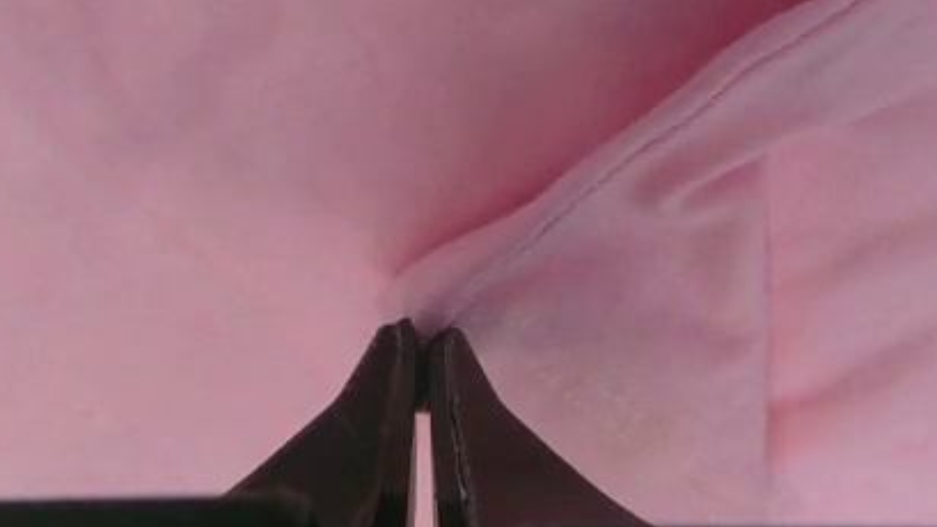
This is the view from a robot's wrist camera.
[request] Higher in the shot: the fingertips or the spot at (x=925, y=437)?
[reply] The fingertips
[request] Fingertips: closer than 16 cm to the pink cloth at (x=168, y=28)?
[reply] Yes
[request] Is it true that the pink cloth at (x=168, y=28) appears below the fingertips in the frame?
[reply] No
